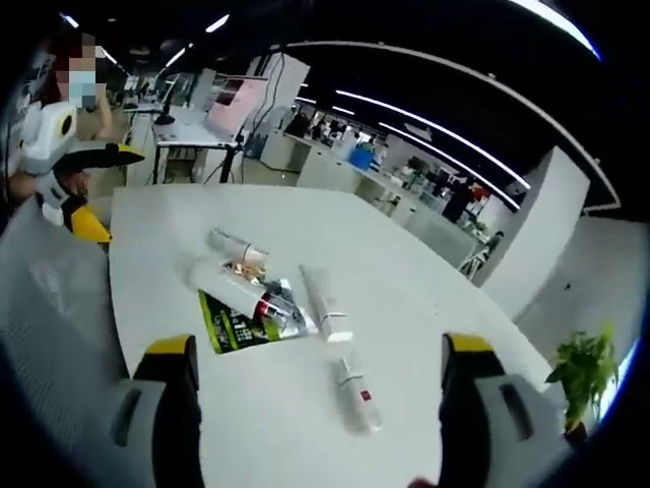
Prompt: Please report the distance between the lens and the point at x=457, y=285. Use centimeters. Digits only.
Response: 74.6

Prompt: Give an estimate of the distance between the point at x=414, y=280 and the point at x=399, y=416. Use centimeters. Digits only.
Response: 45.3

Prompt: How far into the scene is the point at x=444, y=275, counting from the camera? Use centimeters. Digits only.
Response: 77.4

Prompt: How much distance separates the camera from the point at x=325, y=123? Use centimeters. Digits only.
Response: 492.0

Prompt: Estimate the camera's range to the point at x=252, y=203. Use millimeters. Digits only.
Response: 593

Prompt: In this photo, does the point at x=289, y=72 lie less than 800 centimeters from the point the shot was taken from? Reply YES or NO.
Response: YES

